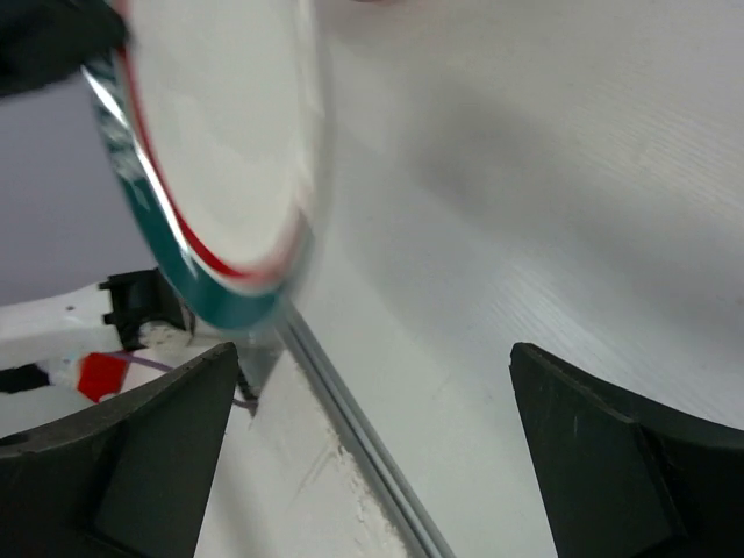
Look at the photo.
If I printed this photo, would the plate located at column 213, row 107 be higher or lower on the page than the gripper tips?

Higher.

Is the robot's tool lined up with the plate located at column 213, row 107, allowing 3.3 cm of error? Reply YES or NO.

NO.

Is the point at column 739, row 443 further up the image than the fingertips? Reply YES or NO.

NO.

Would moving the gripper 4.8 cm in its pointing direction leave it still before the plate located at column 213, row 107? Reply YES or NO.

YES.

